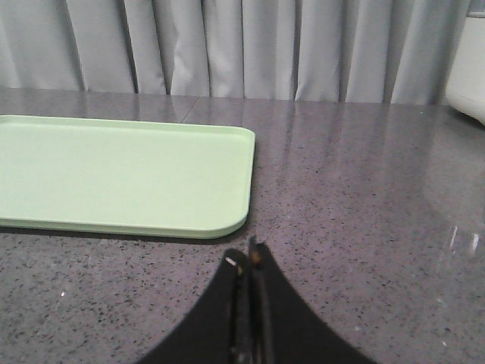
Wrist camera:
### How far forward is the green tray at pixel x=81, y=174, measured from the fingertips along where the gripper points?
About 260 mm.

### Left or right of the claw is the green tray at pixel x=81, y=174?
The green tray at pixel x=81, y=174? left.

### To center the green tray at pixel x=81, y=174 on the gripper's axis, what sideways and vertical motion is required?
You'd move 167 mm left and 65 mm down.

